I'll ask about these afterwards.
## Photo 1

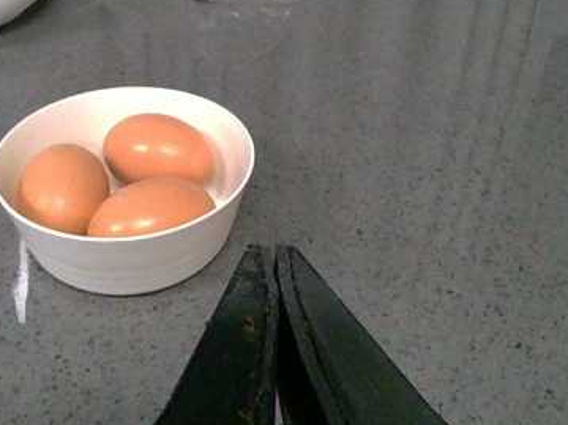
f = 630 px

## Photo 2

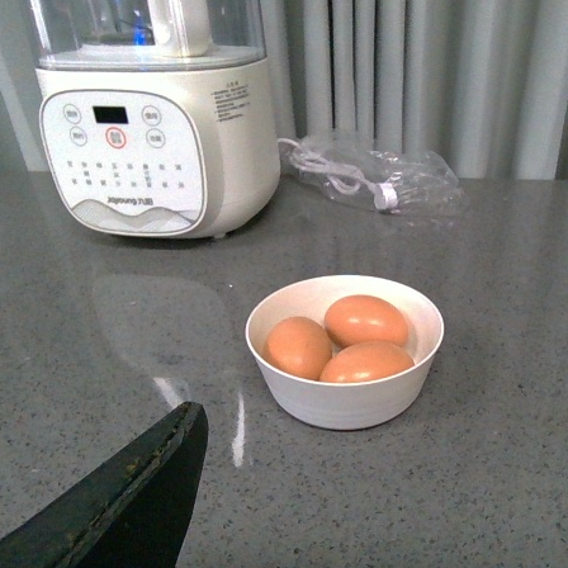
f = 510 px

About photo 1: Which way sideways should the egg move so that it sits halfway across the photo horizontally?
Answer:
right
